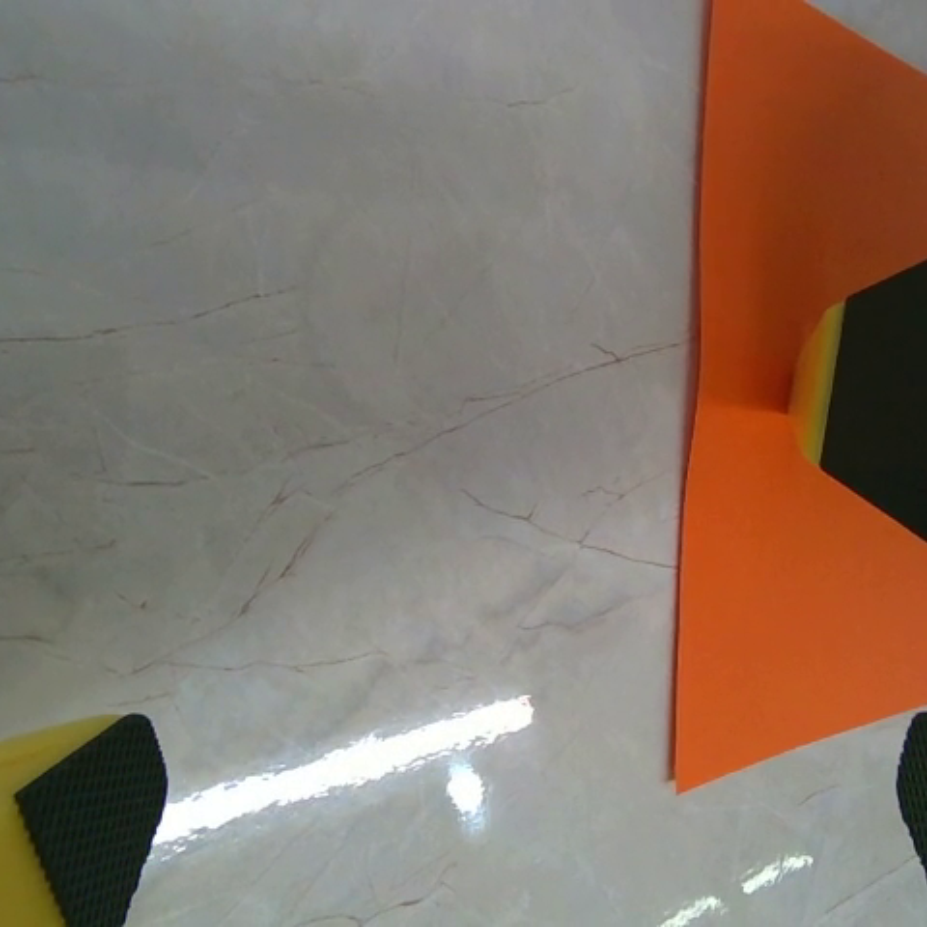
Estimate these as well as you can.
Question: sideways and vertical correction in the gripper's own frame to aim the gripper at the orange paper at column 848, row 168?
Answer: right 87 millimetres; up 55 millimetres

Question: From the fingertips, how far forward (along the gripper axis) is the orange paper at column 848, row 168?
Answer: about 148 millimetres

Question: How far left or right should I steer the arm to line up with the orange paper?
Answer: right 87 millimetres

